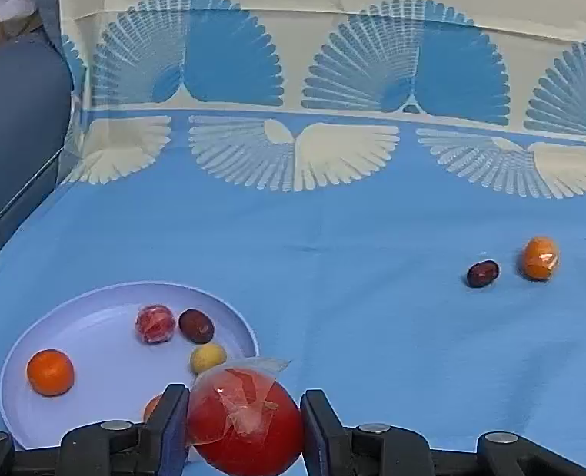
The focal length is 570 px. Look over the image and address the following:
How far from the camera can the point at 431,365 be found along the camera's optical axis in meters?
0.427

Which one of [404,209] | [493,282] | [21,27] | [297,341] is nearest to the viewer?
[297,341]

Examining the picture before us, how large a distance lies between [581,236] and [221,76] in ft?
1.609

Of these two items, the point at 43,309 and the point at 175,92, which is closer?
the point at 43,309

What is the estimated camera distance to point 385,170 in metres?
0.678

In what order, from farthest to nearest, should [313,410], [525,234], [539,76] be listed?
[539,76]
[525,234]
[313,410]

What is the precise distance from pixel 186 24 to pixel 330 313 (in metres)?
0.455

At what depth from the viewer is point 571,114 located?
715 mm

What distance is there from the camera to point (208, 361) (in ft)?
1.352

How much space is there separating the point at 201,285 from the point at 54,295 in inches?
5.65

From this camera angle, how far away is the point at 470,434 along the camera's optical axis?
368 millimetres

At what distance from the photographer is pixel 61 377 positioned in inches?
15.68

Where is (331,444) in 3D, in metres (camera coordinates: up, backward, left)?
(-0.039, -0.104, -0.008)

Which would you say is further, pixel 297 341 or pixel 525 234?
pixel 525 234

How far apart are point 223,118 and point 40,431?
0.502 m

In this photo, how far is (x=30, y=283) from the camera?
527 millimetres

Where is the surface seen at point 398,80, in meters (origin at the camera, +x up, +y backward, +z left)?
(0.207, -0.731, -0.140)

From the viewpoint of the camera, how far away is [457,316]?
47.1 centimetres

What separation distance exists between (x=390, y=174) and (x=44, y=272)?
402 millimetres

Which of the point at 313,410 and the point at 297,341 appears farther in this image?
the point at 297,341

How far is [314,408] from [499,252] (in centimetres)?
46.0

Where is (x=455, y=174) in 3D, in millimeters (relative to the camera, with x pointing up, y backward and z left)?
(76, -663, -193)

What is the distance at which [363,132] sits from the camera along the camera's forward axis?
29.01 inches
